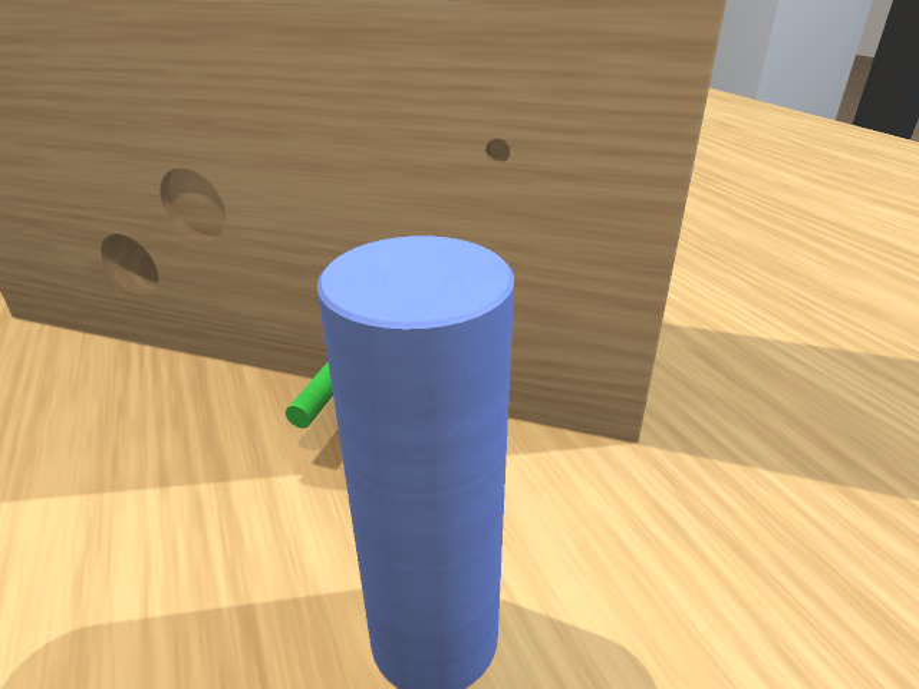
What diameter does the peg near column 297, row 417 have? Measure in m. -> 0.007 meters
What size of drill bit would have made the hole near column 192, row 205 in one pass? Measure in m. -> 0.020 meters
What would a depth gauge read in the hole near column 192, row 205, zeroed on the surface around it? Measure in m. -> 0.003 meters
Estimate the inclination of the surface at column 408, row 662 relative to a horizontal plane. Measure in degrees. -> 90 deg
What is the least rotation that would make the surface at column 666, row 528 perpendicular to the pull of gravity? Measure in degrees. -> 0 deg
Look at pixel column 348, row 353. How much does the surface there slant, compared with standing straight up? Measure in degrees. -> 0 deg
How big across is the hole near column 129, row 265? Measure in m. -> 0.019 meters
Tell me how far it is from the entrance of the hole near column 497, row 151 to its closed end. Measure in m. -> 0.003 meters
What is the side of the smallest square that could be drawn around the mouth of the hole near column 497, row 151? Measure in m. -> 0.005 meters
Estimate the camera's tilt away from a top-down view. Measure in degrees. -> 57 deg
